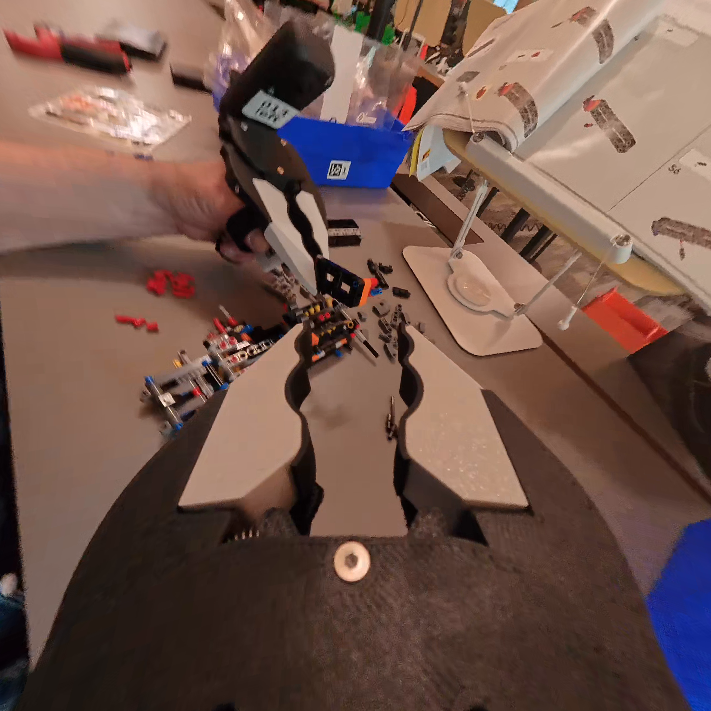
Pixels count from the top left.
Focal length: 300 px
Query: Which one is farther, camera-wise: the surface at (496, 304) or the long partly built model located at (246, 348)?
Result: the surface at (496, 304)
Query: Estimate the extra distance from the camera to the surface at (681, 301) compared with the surface at (699, 396). Answer in mm.
Result: around 2539 mm
Query: In this picture, how far from the camera is the instruction booklet located at (577, 77) in mm?
Result: around 306 mm
Query: camera to the surface at (294, 521) distance pls
Answer in mm.
Result: around 222 mm
